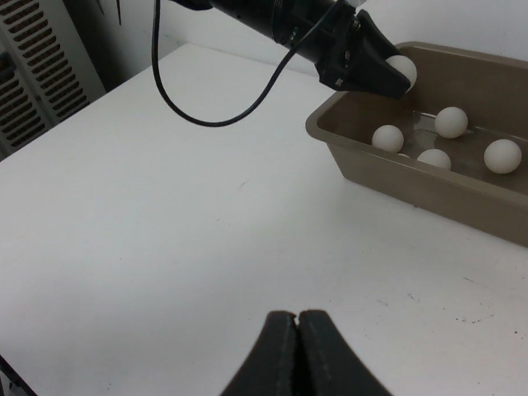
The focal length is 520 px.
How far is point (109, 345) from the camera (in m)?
0.55
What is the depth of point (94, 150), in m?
0.82
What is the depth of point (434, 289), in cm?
52.4
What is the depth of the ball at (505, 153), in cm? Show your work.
Physical size ≈ 3.9 cm
Opposite edges: (490, 169), (515, 143)
Apparent size = sqrt((515 - 490)^2 + (169 - 143)^2) = 36 px
Depth = focal length * physical size / apparent size = 520 * 3.9 / 36 = 56.3 cm
